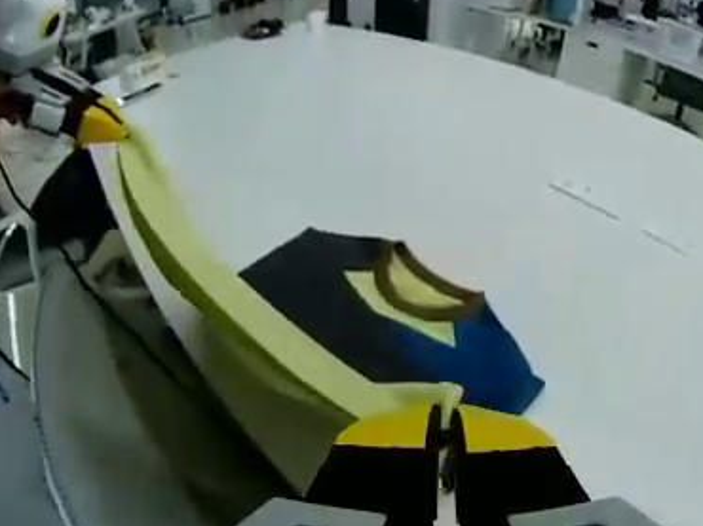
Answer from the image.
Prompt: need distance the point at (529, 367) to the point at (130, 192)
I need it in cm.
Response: 38.2 cm

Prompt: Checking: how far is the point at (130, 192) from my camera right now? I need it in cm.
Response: 26.5 cm

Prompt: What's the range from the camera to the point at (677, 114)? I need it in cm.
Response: 221.4 cm

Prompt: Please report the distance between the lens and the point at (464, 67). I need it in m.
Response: 1.089 m

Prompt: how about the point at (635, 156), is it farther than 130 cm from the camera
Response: no

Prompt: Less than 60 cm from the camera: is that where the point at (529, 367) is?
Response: yes

